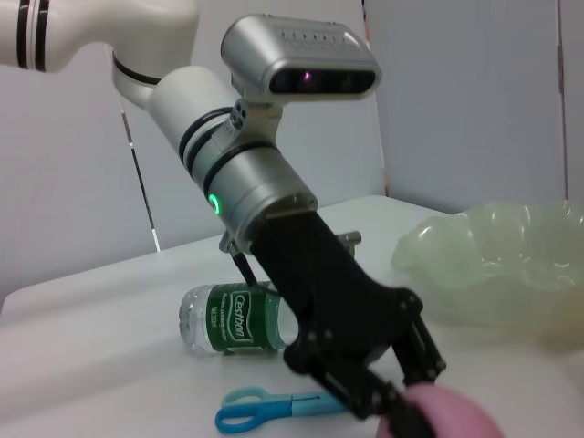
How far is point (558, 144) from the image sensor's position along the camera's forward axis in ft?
1.925

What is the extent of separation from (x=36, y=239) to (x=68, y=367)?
13.66 inches

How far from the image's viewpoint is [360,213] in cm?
87.5

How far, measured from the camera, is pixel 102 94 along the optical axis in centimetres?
80.0

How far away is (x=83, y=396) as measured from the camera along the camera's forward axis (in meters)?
0.475

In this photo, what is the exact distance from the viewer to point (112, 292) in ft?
2.343

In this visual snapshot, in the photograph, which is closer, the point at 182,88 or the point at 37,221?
the point at 182,88

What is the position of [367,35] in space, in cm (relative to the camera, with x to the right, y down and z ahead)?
(11.2, -30.1, 90.3)

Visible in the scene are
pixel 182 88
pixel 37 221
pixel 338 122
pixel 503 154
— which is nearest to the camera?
pixel 182 88

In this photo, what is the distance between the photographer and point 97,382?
0.493 metres

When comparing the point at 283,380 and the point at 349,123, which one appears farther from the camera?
the point at 349,123

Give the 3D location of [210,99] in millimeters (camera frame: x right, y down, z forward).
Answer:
(-60, -82, 375)

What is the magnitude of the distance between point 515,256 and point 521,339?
0.145 metres

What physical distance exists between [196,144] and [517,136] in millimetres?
429

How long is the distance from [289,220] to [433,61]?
0.515m

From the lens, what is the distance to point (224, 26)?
83.2cm

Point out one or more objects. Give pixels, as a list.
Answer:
- peach (449,415)

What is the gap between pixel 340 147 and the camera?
3.074 ft
